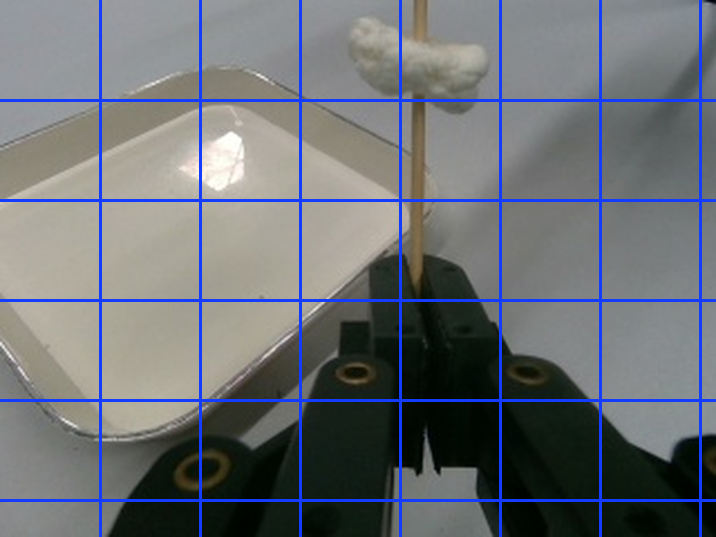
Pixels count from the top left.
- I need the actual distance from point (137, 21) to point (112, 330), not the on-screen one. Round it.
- Approx. 10 in.
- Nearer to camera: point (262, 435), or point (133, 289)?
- Point (262, 435).
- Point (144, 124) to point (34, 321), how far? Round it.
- Approx. 4 in.
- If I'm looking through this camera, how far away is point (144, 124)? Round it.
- Approx. 9 in.
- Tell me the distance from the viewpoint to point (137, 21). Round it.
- Approx. 12 in.
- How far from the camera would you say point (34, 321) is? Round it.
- Approx. 6 in.
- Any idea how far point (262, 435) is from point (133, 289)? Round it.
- Approx. 3 in.
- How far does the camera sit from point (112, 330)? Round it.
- Approx. 6 in.
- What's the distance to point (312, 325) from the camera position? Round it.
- Approx. 6 in.
